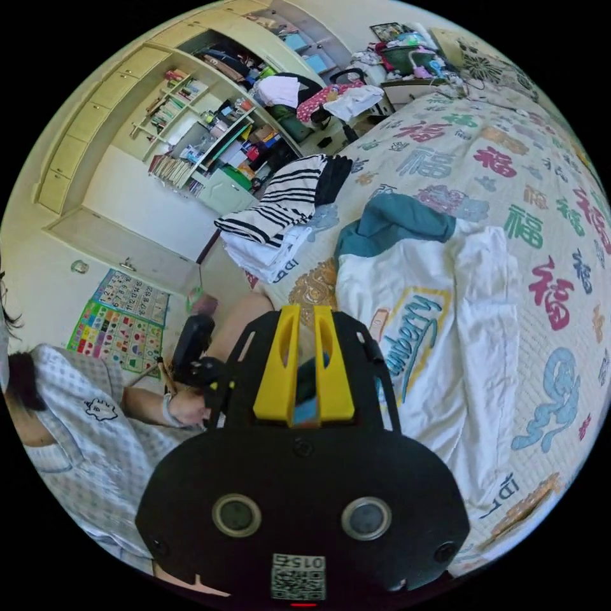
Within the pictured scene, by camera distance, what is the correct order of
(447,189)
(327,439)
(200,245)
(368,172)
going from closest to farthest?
(327,439)
(447,189)
(368,172)
(200,245)

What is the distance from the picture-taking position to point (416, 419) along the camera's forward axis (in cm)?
18.6

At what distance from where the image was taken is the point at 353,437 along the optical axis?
4.7 cm

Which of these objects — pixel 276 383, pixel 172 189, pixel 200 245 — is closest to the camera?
pixel 276 383

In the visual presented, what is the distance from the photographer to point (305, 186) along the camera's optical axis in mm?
382

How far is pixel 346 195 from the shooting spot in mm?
396

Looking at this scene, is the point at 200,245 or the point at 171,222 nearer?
the point at 171,222

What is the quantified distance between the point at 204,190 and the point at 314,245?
1663mm

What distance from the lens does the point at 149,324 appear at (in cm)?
104.3

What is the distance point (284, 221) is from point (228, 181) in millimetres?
1610

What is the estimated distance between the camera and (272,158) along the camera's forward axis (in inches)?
58.33

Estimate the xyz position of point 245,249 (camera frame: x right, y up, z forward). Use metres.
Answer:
(-0.148, 0.148, 0.408)

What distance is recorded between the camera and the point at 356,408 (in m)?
0.061

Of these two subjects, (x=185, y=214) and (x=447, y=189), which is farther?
(x=185, y=214)

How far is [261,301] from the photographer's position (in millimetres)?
414

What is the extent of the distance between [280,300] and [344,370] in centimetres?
32.7

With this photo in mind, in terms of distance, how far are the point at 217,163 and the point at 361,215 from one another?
184.7cm

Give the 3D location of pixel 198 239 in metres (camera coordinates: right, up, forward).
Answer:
(-1.466, 0.967, 2.077)

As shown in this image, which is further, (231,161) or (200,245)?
(200,245)

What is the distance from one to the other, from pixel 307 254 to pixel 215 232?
234.3cm

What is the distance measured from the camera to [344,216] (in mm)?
376

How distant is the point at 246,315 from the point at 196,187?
180.1 centimetres

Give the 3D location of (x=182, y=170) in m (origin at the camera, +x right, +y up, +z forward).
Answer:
(-1.107, 1.255, 1.077)
